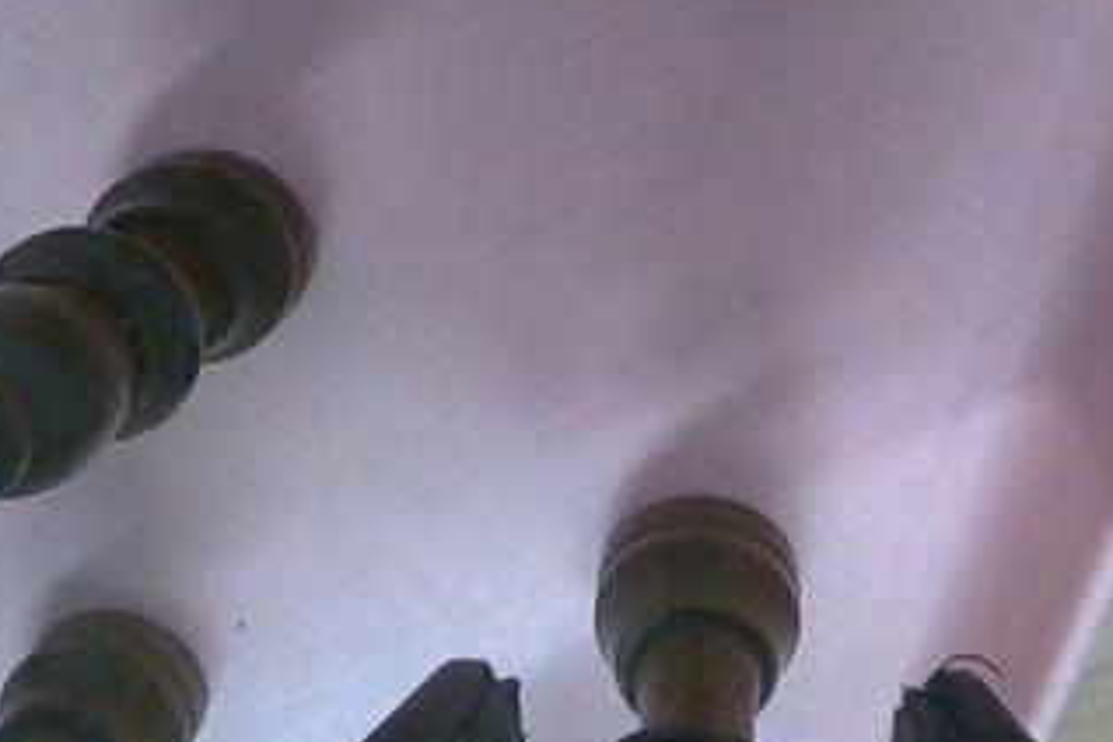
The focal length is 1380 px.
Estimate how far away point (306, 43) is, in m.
0.11
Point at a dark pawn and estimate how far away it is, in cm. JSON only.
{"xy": [92, 323], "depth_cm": 8.2}
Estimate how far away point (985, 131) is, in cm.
11.0
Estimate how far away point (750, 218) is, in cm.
11.3
